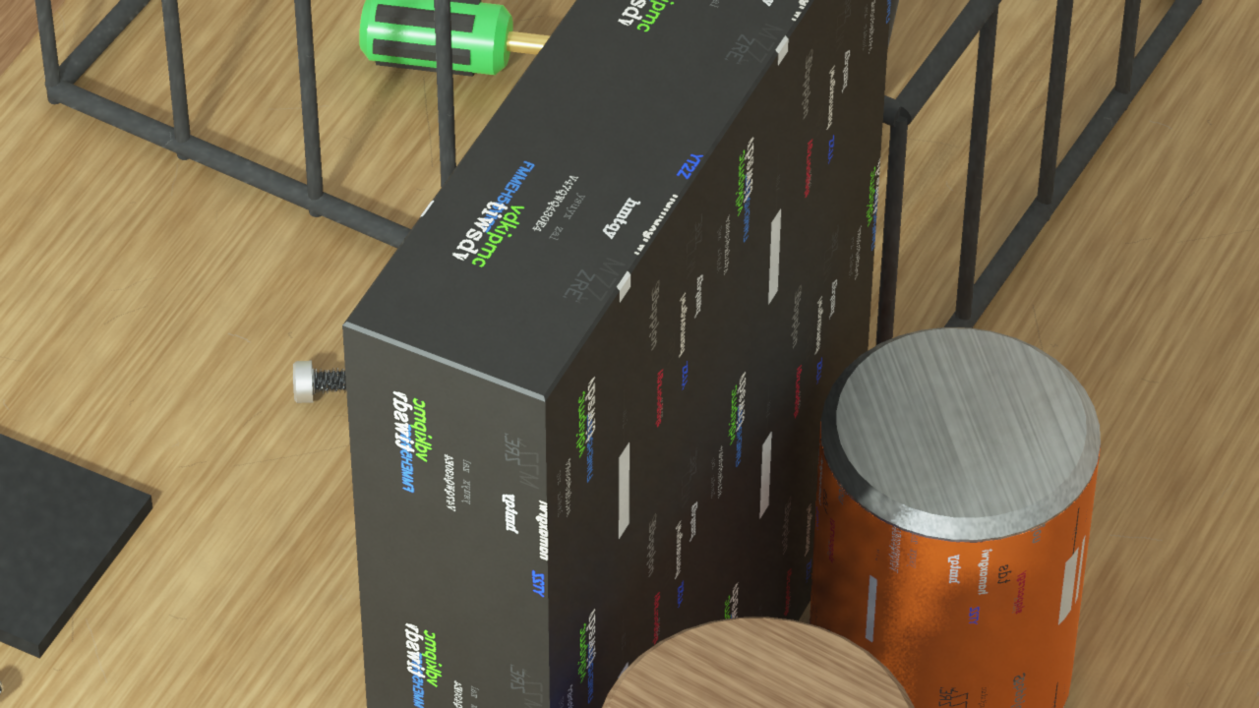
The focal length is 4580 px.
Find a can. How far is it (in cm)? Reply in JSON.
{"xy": [957, 516], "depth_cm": 118.7}
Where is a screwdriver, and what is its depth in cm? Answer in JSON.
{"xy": [413, 41], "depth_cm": 143.5}
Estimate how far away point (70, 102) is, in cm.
143.2
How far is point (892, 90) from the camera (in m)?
1.45
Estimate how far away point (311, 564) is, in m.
1.32
